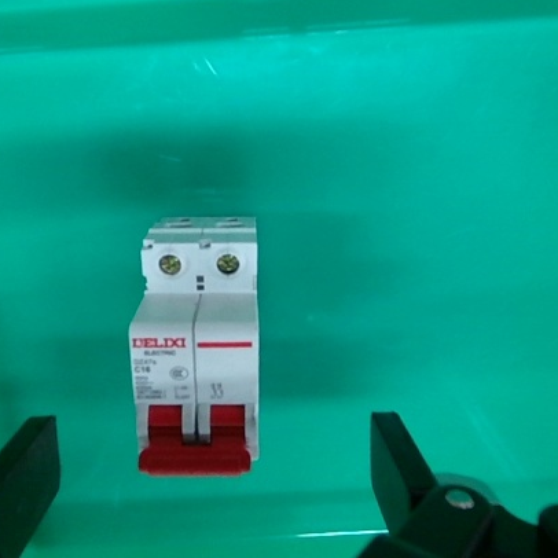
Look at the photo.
Q1. Measure the gap from the fingertips to the breaker. Report lengths in cm.
A1. 3.1cm

